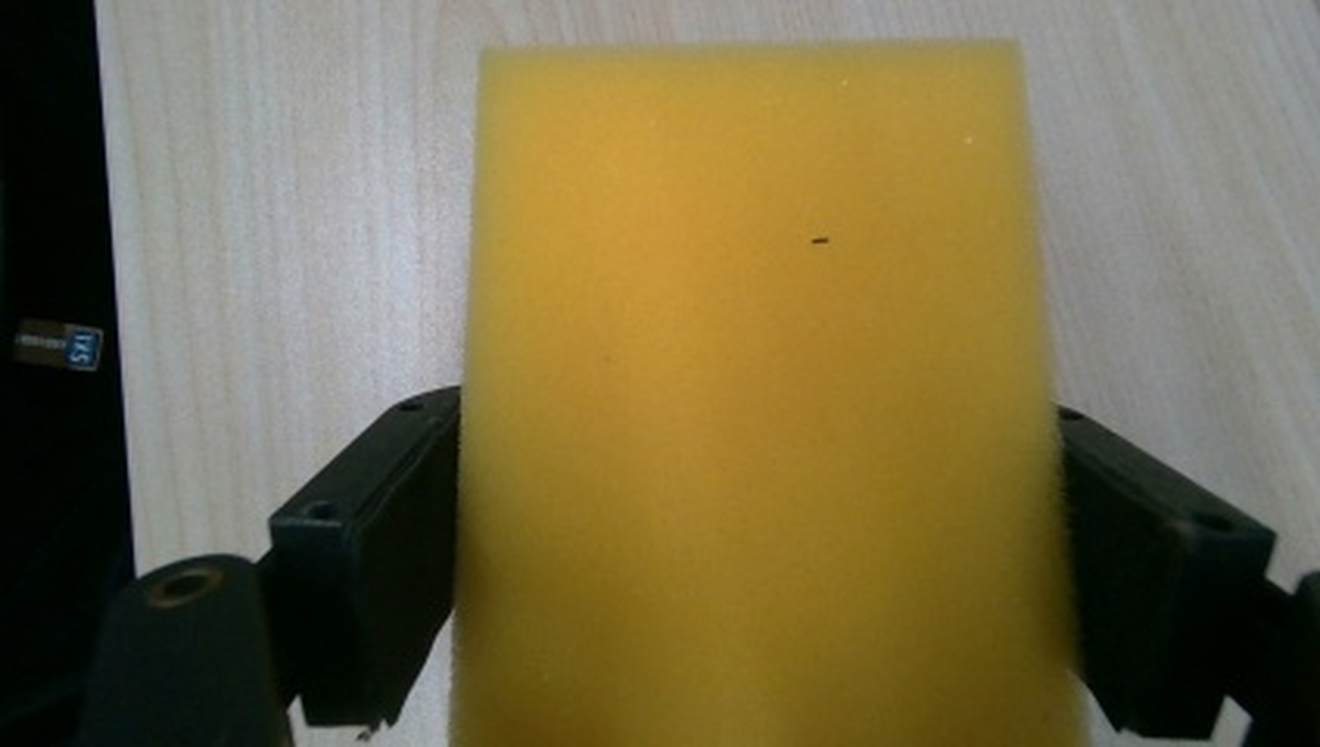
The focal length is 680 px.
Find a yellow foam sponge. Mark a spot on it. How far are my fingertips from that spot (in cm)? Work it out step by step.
Where the fingertips would meet: at (712, 412), depth ≈ 11.2 cm
Yellow foam sponge: at (764, 574), depth ≈ 6.6 cm
Forward = object depth - fingertip depth = 6.6 - 11.2 = -4.6 cm
Right of the fingertips ≈ 0.1 cm
Down from the fingertips ≈ 1.3 cm
Total distance = sqrt(forward^2 + right^2 + down^2) = sqrt((-4.6)^2 + 0.1^2 + 1.3^2) = 4.8 cm
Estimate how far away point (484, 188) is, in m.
0.074
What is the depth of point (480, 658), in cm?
6.8
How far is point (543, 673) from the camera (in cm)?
6.6
